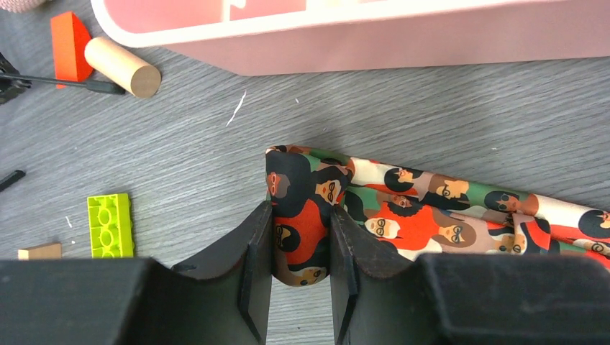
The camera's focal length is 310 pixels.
fingertip proximity the wooden block located at x=47, y=251 or the small roll:
The small roll
